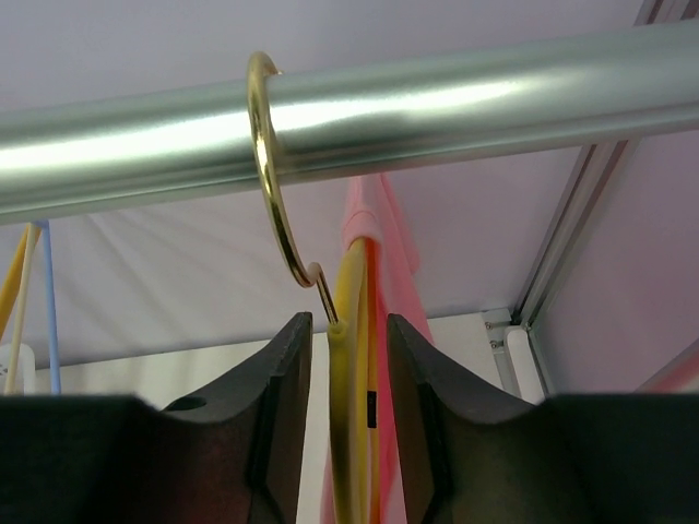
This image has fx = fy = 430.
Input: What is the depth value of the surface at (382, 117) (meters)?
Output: 0.075 meters
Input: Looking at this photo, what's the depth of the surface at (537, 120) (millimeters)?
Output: 77 millimeters
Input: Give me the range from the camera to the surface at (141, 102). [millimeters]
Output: 75 millimeters
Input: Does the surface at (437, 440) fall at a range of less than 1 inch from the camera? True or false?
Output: false
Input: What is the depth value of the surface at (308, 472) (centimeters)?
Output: 53.4 centimeters
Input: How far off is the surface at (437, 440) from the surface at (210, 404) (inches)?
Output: 1.5 inches
